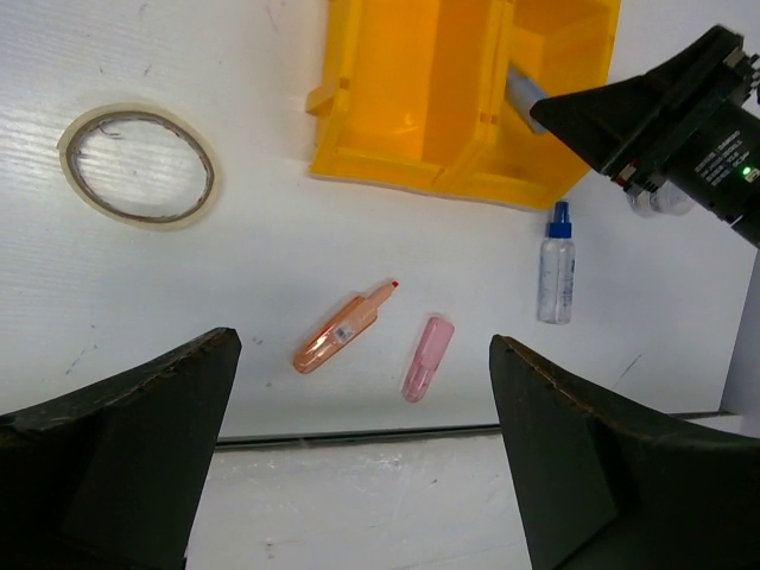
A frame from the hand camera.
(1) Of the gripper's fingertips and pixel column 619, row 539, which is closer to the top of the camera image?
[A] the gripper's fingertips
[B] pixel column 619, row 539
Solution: A
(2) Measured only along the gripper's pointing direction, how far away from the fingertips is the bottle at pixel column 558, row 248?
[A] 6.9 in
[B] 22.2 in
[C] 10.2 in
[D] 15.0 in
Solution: C
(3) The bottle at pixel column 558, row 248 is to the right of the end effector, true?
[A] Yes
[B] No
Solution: A
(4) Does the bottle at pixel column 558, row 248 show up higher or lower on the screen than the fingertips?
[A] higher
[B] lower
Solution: A
